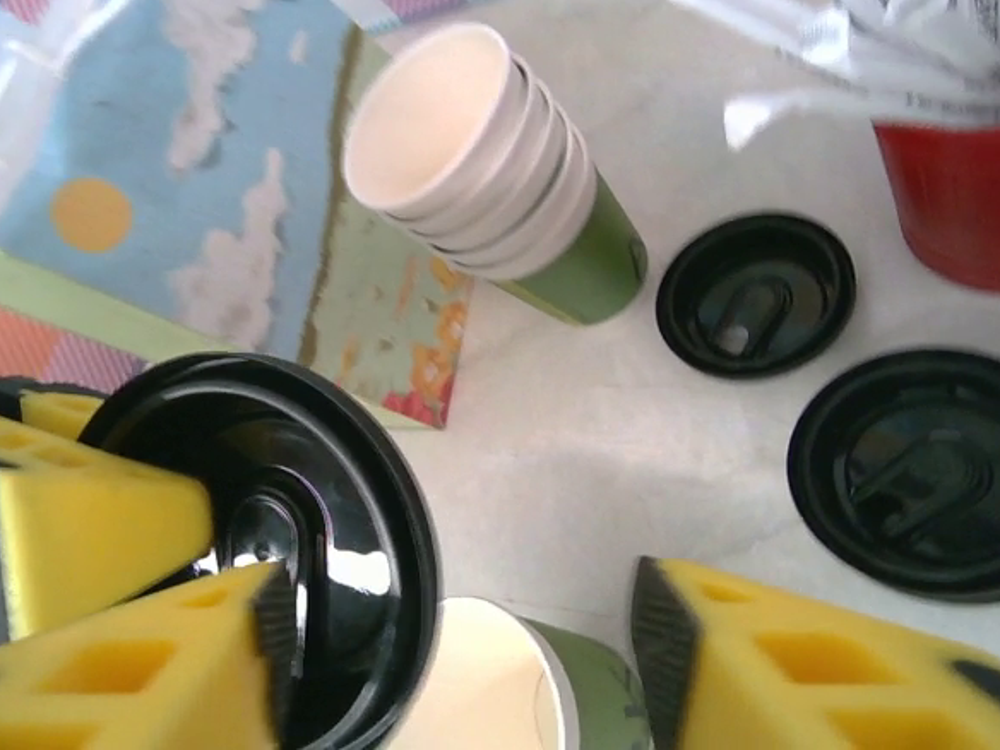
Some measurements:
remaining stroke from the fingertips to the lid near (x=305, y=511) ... 40 millimeters
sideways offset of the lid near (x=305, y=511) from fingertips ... 32 millimeters left
